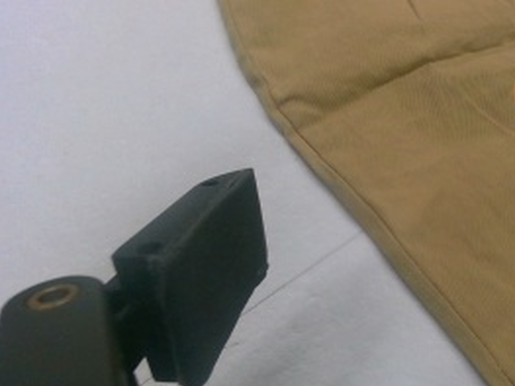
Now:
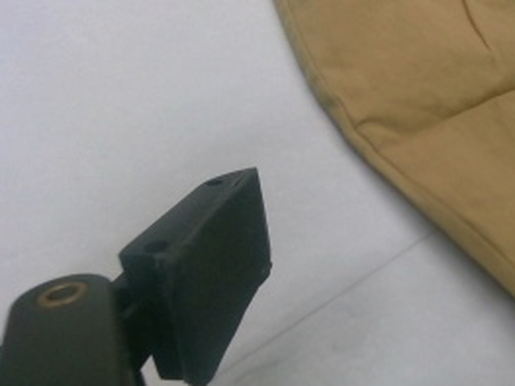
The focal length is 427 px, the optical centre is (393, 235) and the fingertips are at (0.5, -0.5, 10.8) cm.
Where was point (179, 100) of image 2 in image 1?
[132, 99]
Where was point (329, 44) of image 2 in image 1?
[259, 23]
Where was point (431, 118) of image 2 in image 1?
[355, 90]
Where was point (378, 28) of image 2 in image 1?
[309, 6]
